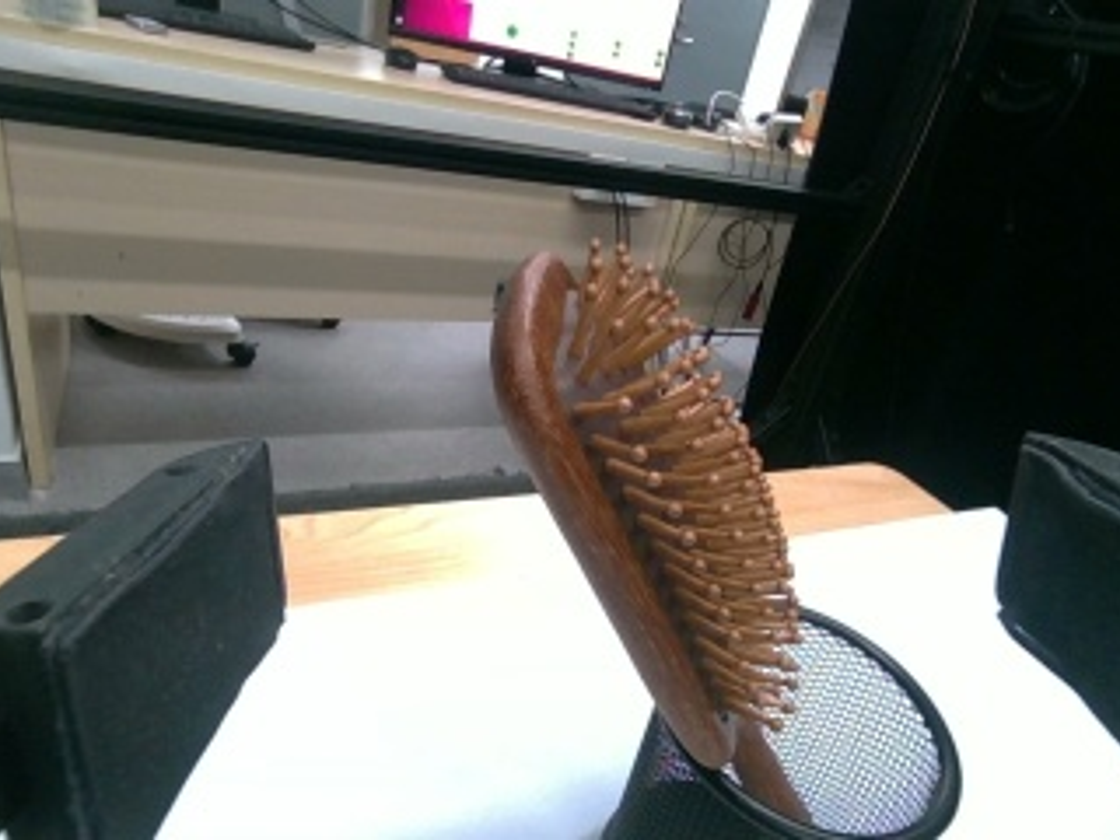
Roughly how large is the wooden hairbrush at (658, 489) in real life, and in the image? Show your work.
True size ≈ 12.1 cm
Edge pixels: (535, 256), (781, 723)
Size in the image = sqrt((781 - 535)^2 + (723 - 256)^2) = 528 px
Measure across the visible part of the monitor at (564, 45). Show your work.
True size ≈ 52.3 cm
Edge pixels: (435, 45), (670, 45)
Size in the image = 670 - 435 = 235 px
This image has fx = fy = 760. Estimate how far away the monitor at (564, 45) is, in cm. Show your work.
Depth = focal length * true size / size in the image = 760 * 52.3 / 235 = 169.1 cm
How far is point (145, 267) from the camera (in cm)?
122.0
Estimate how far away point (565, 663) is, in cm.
35.1
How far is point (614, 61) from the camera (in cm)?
165.9
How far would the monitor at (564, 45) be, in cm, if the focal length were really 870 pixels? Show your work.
Depth = focal length * true size / size in the image = 870 * 52.3 / 235 = 193.6 cm
